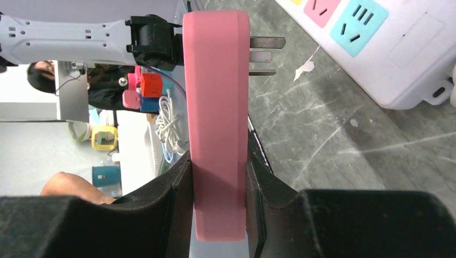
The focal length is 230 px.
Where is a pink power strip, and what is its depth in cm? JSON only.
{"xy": [215, 33], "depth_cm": 10.2}
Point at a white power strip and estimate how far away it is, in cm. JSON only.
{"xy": [386, 37], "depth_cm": 14.8}
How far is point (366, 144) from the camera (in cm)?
19.4
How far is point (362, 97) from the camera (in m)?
0.196
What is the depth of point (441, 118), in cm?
14.9
